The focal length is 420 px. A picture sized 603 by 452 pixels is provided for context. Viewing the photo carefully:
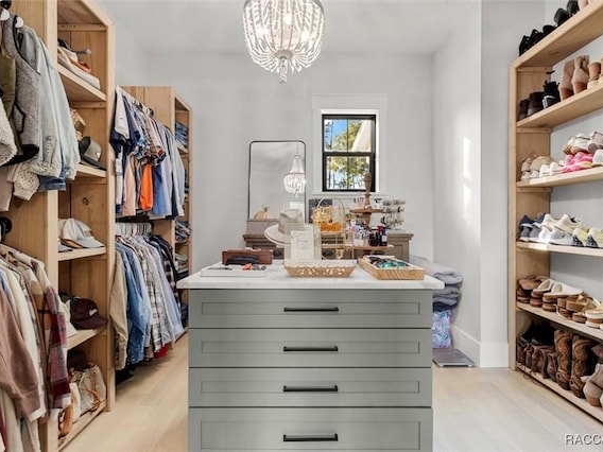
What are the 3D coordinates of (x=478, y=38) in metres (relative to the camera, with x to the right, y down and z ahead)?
(1.32, -1.39, 3.15)

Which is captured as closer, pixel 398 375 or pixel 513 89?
pixel 398 375

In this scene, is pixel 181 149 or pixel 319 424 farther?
pixel 181 149

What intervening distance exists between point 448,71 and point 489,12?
0.81 meters

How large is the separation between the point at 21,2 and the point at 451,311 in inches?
137

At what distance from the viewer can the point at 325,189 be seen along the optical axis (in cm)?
447

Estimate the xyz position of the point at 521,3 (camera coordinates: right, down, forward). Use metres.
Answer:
(1.61, -1.63, 3.10)

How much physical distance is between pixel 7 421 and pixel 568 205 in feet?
10.7

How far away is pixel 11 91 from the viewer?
1.59 m

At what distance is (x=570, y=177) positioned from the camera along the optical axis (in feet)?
8.03

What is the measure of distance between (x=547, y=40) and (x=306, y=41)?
5.11 ft

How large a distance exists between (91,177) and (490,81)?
2779mm

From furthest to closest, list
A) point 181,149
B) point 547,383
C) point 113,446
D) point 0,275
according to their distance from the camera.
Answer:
point 181,149 → point 547,383 → point 113,446 → point 0,275

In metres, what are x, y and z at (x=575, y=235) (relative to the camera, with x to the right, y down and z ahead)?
(1.60, 0.05, 2.46)

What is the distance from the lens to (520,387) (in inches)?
107

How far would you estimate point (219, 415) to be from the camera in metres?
1.63

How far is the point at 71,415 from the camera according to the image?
2055 mm

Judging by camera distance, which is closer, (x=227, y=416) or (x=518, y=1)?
(x=227, y=416)

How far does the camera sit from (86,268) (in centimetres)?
244

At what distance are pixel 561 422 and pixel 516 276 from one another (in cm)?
105

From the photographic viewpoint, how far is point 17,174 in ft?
5.48

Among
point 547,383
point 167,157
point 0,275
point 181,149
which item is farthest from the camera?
point 181,149

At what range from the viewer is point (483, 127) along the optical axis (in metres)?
3.11
